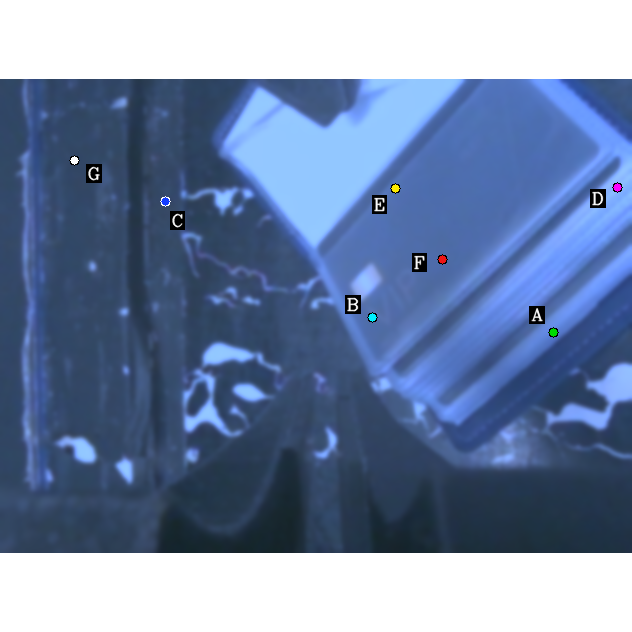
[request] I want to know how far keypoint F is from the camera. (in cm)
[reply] Around 18.1 cm
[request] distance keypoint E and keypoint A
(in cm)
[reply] Around 6.6 cm
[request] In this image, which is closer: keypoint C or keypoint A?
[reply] Keypoint A
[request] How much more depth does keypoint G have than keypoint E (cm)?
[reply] Around 10.8 cm
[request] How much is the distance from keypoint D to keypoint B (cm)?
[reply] Around 7.8 cm
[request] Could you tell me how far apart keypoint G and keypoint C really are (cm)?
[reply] Around 6.3 cm
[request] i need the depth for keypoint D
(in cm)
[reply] Around 15.7 cm
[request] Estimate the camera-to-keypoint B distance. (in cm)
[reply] Around 19.6 cm
